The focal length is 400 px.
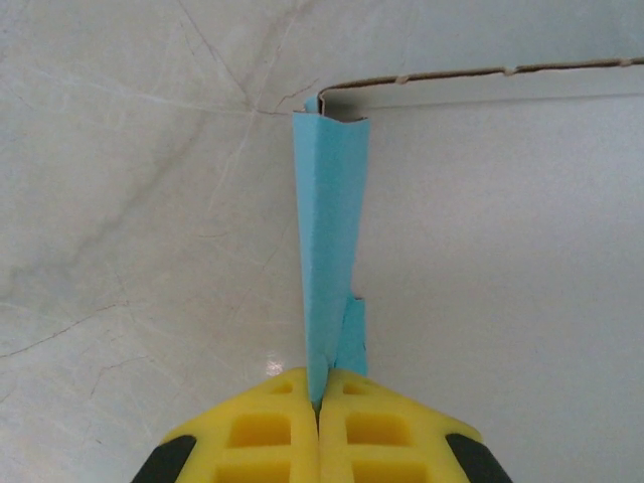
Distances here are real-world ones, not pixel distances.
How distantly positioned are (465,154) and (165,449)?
85 mm

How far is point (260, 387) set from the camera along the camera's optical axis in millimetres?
80

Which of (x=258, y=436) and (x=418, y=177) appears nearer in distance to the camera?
(x=258, y=436)

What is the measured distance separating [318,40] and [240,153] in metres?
0.029

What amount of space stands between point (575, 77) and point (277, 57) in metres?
0.068

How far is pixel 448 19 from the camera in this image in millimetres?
84

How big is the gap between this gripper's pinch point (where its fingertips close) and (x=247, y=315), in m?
0.027

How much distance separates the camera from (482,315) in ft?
0.348

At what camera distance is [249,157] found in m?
0.090

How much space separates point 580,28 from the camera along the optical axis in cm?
8.6

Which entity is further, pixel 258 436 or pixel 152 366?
pixel 152 366

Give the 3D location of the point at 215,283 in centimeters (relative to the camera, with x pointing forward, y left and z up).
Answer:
(9.9, 2.5, -1.0)

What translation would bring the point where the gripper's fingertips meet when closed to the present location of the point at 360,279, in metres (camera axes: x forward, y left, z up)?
(0.008, -0.010, 0.026)

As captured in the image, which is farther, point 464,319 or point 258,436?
point 464,319

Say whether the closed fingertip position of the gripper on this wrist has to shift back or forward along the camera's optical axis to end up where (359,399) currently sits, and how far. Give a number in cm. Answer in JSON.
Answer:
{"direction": "back", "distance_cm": 1.8}

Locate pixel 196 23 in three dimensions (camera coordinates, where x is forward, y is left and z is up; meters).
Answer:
(0.082, 0.025, 0.046)

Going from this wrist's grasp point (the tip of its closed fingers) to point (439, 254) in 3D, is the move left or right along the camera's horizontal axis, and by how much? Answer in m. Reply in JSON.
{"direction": "right", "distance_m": 0.030}

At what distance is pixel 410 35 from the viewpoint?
8.5cm

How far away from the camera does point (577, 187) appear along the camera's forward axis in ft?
0.318

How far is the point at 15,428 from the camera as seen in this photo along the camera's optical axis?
0.108 meters

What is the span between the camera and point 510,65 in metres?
0.088

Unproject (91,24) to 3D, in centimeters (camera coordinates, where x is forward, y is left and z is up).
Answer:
(8.1, 4.6, 4.5)

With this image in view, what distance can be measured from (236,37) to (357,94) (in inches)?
1.11

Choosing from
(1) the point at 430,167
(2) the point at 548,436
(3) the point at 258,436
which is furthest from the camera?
(2) the point at 548,436

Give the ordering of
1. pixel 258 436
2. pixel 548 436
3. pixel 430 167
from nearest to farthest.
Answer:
pixel 258 436
pixel 430 167
pixel 548 436

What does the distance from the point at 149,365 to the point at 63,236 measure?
3.9cm

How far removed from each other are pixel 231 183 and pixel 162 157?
0.016 metres
